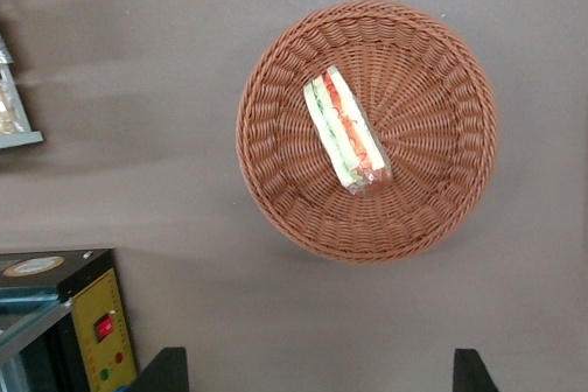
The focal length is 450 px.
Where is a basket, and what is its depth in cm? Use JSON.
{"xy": [448, 175], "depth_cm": 55.3}
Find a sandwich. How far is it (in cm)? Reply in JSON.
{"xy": [347, 131], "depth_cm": 46.4}
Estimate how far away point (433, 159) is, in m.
0.554
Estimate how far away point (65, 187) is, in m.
0.580
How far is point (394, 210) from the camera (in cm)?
57.0
